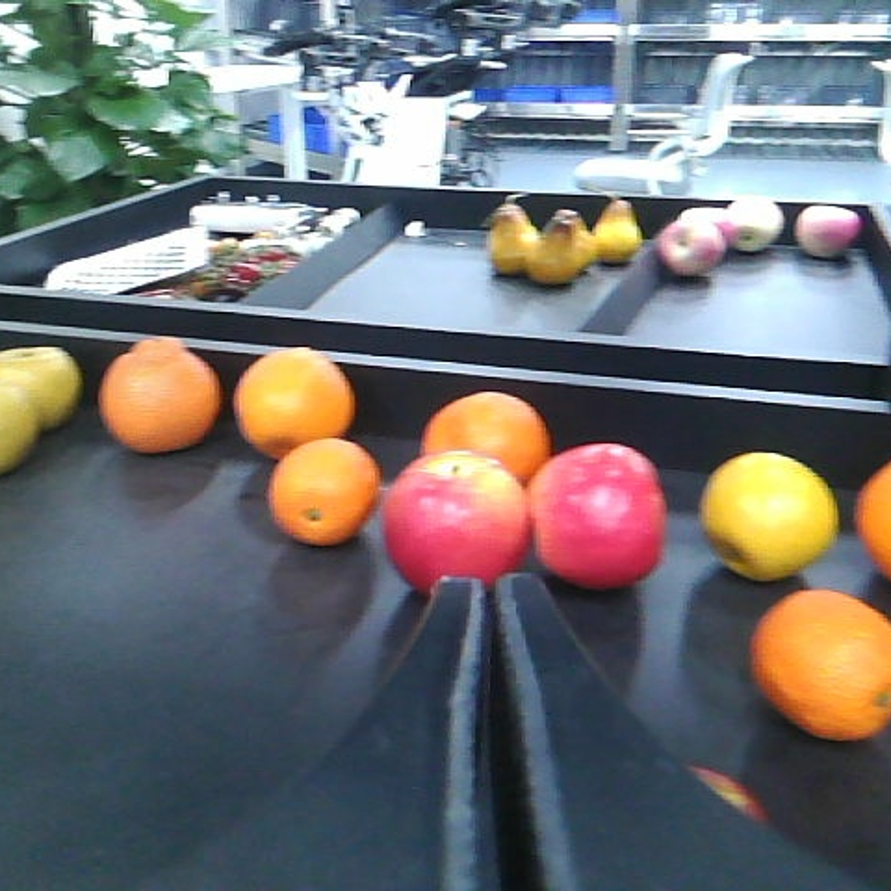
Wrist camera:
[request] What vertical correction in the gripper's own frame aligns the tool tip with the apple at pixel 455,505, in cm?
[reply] down by 17.9 cm
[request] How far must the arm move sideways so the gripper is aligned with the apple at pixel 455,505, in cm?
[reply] left by 1.5 cm
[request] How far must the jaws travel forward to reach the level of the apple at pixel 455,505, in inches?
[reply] around 15.7 in
